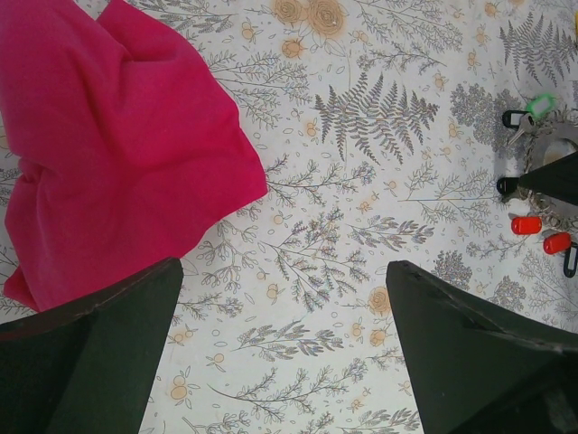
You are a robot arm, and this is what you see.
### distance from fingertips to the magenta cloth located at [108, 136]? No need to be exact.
7 inches

